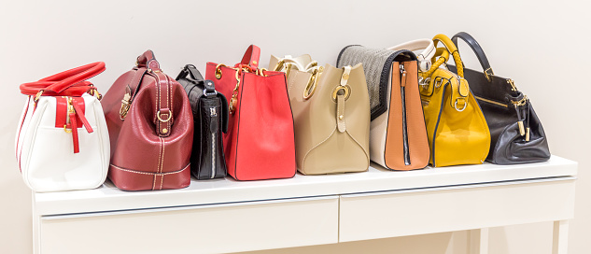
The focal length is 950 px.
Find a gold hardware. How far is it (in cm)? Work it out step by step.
Pixel: (234, 94)
Edge pixels: (231, 113), (239, 69)
Span in pixels = √((239 − 231)² + (113 − 69)²) = 45 px
Actual span ≈ 9.9 cm
Distance from the camera = focal length × actual span ÷ span in pixels = 950 × 9.9 ÷ 45 = 209.0 cm
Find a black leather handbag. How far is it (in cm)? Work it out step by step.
Pixel: (505, 114)
Edge pixels: (460, 32), (531, 162)
Span in pixels = √((531 − 460)² + (162 − 32)²) = 148 px
Actual span ≈ 35.2 cm
Distance from the camera = focal length × actual span ÷ span in pixels = 950 × 35.2 ÷ 148 = 225.9 cm
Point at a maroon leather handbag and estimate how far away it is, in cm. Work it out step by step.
Pixel: (148, 129)
Edge pixels: (143, 54), (154, 189)
Span in pixels = √((154 − 143)² + (189 − 54)²) = 135 px
Actual span ≈ 28.2 cm
Distance from the camera = focal length × actual span ÷ span in pixels = 950 × 28.2 ÷ 135 = 198.4 cm
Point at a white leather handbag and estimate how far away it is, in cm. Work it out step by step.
Pixel: (63, 133)
Edge pixels: (58, 190), (68, 70)
Span in pixels = √((68 − 58)² + (190 − 70)²) = 120 px
Actual span ≈ 25.1 cm
Distance from the camera = focal length × actual span ÷ span in pixels = 950 × 25.1 ÷ 120 = 198.7 cm
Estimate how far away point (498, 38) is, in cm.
257.1
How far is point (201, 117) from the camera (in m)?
2.043
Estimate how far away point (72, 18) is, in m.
2.271
